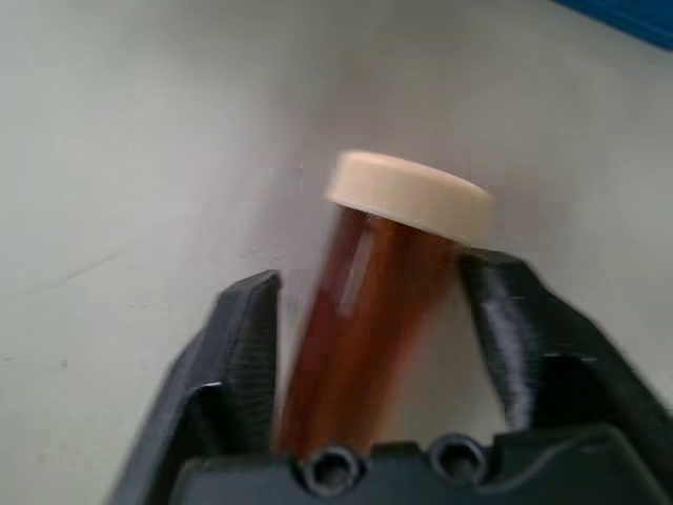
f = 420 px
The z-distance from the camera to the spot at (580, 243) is 10.3 cm.
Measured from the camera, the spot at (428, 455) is 6.1 cm away.
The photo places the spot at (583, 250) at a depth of 10.3 cm.
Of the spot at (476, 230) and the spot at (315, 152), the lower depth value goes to the spot at (476, 230).
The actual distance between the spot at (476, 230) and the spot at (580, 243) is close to 3.4 cm.
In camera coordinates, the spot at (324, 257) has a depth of 10.8 cm.
